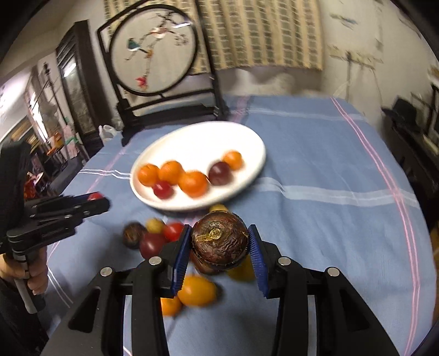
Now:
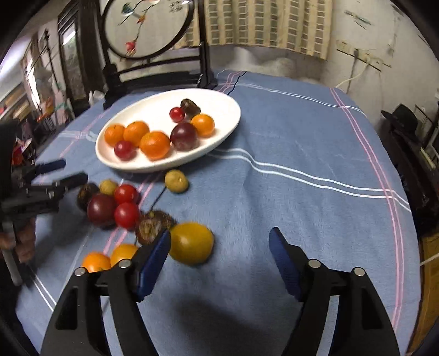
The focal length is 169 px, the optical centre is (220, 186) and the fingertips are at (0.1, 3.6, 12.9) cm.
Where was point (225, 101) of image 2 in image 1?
[247, 134]
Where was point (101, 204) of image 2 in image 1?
[154, 242]
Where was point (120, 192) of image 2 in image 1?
[171, 230]
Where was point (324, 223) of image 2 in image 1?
[346, 231]
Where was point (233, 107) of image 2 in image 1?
[255, 138]
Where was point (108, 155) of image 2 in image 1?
[147, 195]
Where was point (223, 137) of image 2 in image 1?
[255, 170]
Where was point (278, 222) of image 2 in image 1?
[311, 238]
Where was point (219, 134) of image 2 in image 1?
[248, 167]
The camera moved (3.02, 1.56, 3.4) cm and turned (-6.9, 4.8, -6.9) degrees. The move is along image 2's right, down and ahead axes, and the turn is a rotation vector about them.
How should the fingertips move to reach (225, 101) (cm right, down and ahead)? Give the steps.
Match in image 1: (247, 134)
Lens distortion: too large to triangulate
Estimated depth ≈ 28.9 cm
Right of the camera ≈ 0.9 cm
Down from the camera ≈ -15.9 cm
From the fingertips = (right, down, depth) − fingertips = (0.9, -15.9, 28.9) − (0.1, 3.6, 12.9) = (0.8, -19.5, 16.0) cm
Between the fingers? no
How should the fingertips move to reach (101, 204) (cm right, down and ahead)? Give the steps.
Match in image 1: (154, 242)
Lens distortion: too large to triangulate
Estimated depth ≈ 15.2 cm
Right of the camera ≈ -13.1 cm
Down from the camera ≈ 2.0 cm
From the fingertips = (right, down, depth) − fingertips = (-13.1, 2.0, 15.2) − (0.1, 3.6, 12.9) = (-13.2, -1.6, 2.3) cm
Between the fingers? no
